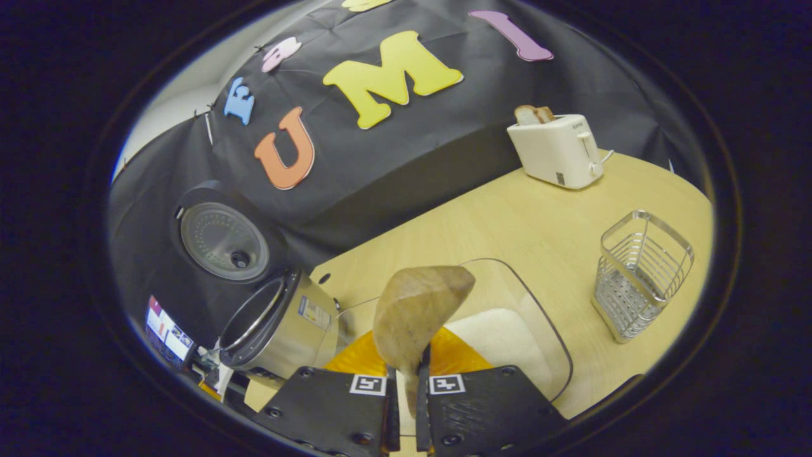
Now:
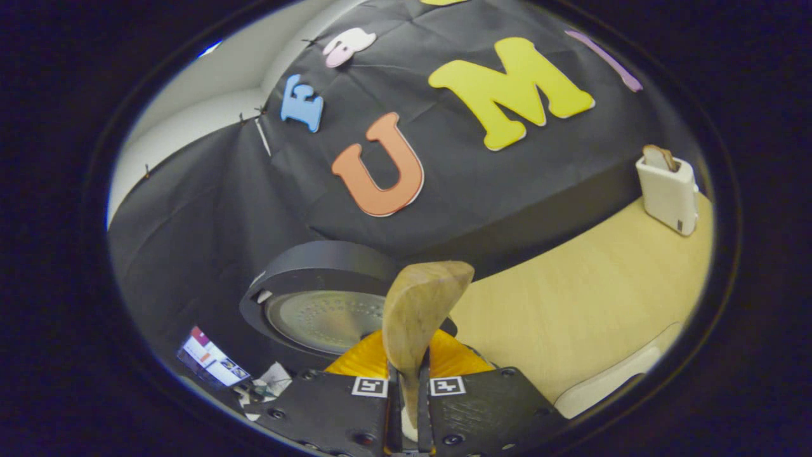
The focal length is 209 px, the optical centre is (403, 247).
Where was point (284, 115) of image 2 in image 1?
[226, 111]
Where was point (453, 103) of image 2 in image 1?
[338, 95]
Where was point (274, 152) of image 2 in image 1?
[215, 142]
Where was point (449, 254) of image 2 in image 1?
[339, 219]
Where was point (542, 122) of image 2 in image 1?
[405, 101]
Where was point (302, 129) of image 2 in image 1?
[238, 122]
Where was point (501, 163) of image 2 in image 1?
[372, 138]
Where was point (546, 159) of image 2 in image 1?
[410, 131]
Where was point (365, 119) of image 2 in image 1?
[280, 112]
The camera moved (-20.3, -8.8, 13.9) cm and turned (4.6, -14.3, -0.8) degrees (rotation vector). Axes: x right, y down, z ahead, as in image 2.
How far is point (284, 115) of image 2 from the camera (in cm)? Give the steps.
In image 1: (226, 111)
Lens distortion: too large to triangulate
Depth by eye: about 64.3 cm
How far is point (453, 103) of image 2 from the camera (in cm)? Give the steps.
In image 1: (338, 95)
Lens distortion: too large to triangulate
Depth by eye: about 41.3 cm
